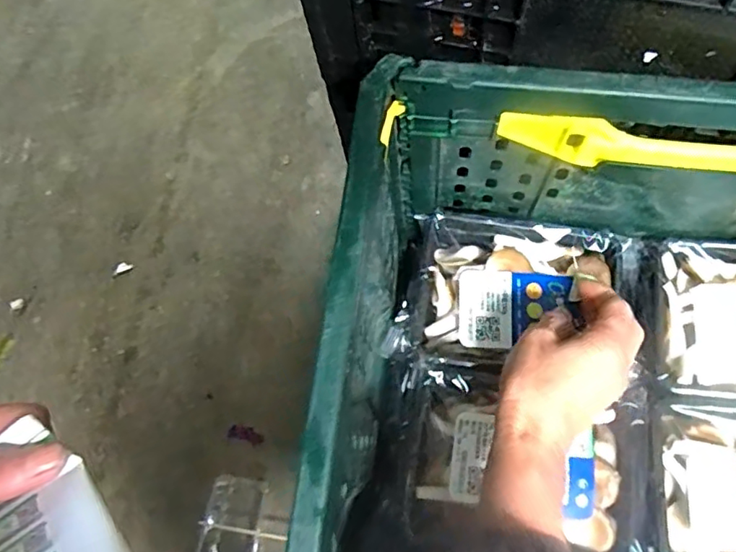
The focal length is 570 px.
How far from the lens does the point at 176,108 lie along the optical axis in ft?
4.85

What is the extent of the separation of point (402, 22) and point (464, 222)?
0.17 metres

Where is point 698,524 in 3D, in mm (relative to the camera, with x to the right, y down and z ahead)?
(231, 174, 396)

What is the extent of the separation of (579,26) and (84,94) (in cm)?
147.2

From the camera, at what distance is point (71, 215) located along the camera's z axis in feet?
4.62

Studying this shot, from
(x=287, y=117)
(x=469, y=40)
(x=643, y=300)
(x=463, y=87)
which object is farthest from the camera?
(x=287, y=117)

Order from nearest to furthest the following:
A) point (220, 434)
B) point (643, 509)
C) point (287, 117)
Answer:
1. point (643, 509)
2. point (220, 434)
3. point (287, 117)

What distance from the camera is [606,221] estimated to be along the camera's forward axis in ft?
1.45

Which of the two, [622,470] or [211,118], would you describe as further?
[211,118]

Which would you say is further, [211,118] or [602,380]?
[211,118]

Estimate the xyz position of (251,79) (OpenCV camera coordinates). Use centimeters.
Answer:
(-30.1, -51.6, 148.8)

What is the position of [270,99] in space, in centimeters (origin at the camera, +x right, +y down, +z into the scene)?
(-25.2, -46.2, 148.4)

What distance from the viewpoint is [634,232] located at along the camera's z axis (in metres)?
0.45

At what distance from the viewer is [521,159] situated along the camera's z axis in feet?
1.25

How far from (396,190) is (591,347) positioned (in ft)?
0.58

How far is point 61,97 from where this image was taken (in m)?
1.48

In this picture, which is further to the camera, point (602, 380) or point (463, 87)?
point (602, 380)

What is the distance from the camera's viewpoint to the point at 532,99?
0.29m

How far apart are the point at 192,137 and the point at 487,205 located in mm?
1164

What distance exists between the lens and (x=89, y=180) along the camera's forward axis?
1434 millimetres

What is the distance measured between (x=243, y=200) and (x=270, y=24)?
0.50 metres

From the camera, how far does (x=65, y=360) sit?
130.3 centimetres

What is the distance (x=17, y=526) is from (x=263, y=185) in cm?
120.1
